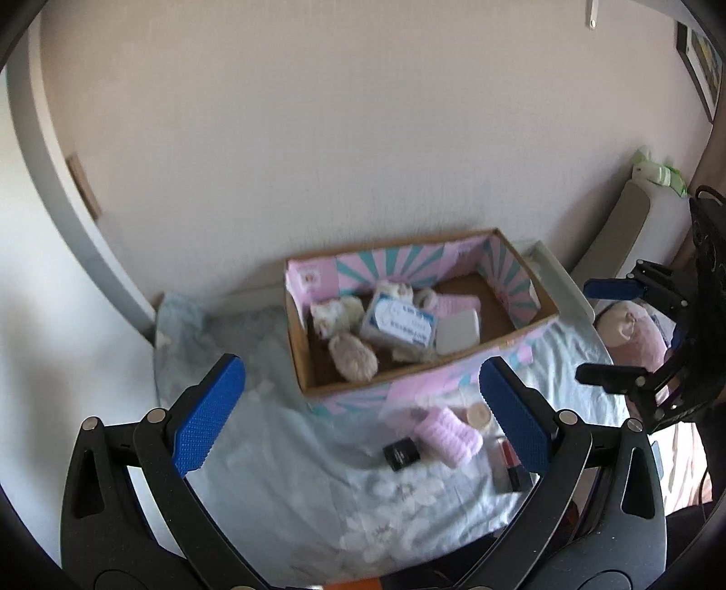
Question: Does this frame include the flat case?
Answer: Yep.

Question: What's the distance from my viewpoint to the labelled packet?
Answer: Somewhere near 33 cm.

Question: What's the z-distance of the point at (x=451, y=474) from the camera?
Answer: It's about 26 cm away.

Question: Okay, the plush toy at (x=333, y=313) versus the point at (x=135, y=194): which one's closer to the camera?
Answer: The point at (x=135, y=194), it seems.

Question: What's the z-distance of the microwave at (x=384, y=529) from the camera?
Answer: The camera can't see the microwave from here.

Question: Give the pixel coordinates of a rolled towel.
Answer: (x=447, y=436)

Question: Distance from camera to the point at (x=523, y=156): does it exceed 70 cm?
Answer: Nope.

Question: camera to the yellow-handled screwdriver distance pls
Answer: I can't find the yellow-handled screwdriver in this picture.

